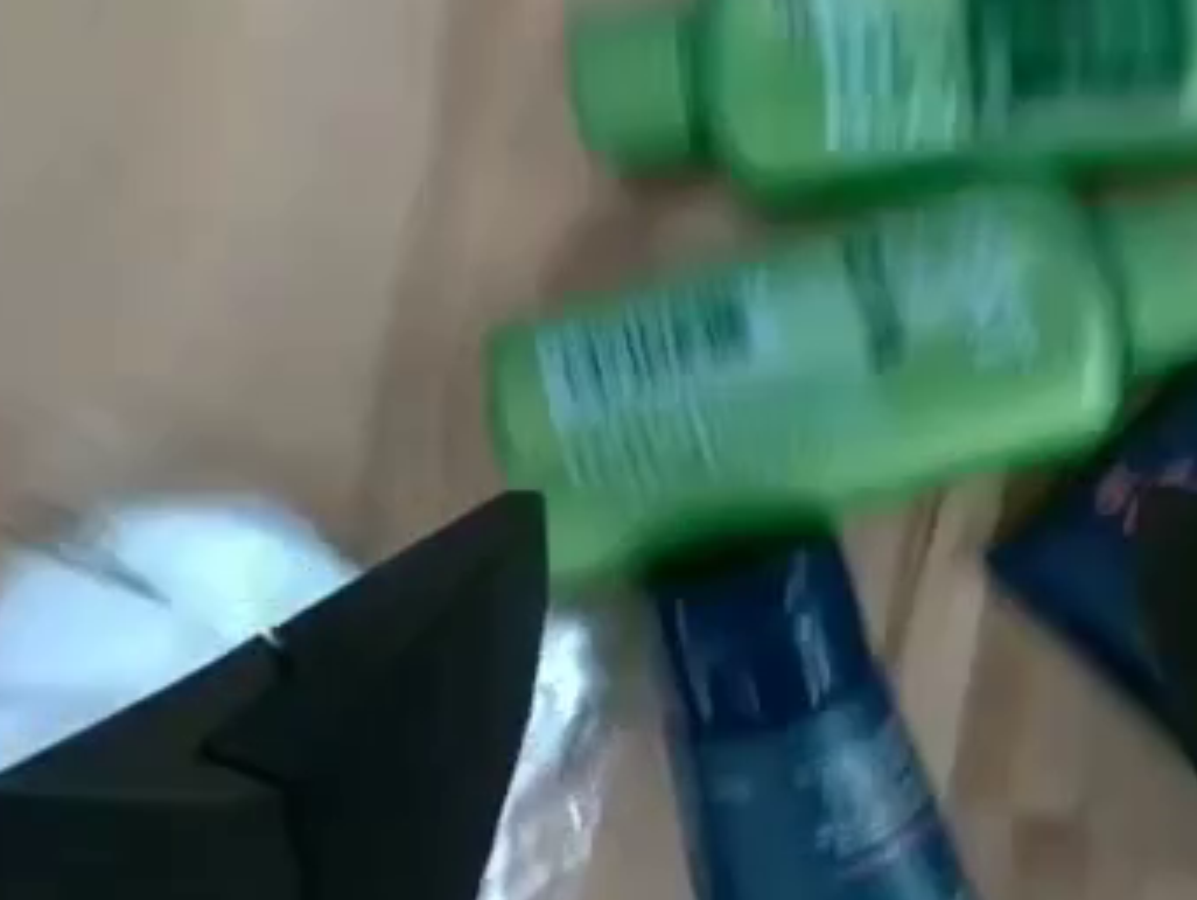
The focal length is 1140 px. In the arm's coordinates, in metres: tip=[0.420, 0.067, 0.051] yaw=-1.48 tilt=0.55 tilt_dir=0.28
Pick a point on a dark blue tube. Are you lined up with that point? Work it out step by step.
Dark blue tube: at (803, 751)
Going straight down, the gripper lands at: (870, 532)
Gap right in the picture ~ -0.008 m
Gap up in the picture ~ -0.026 m
Picture right, in the arm's axes = (cos(yaw), sin(yaw)) = (cos(-1.48), sin(-1.48)) = (0.091, -0.996)
Picture up, in the arm's axes = (-sin(yaw), cos(yaw)) = (0.996, 0.091)
Move = gap right * picture right + gap up * picture up = -0.008 * (0.091, -0.996) + (-0.026) * (0.996, 0.091) = (-0.027, 0.006) m
Goal = tip + move = (0.420, 0.067) + (-0.027, 0.006) = (0.393, 0.073) m
Length of the move = sqrt((-0.027)**2 + 0.006**2) = 0.028 m
Lined up (within 0.02 m)? 0.028 >= 0.02, so no
